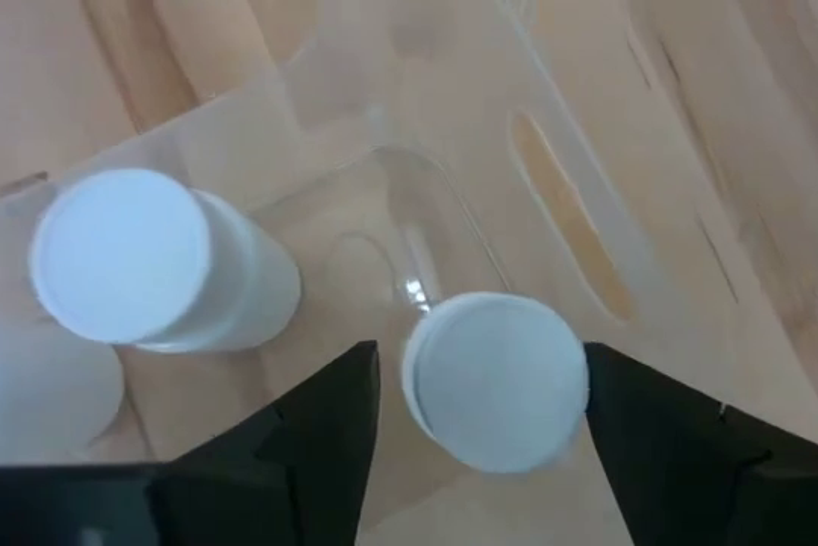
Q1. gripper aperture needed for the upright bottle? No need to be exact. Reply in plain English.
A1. The breadth of the upright bottle is about 4 cm.

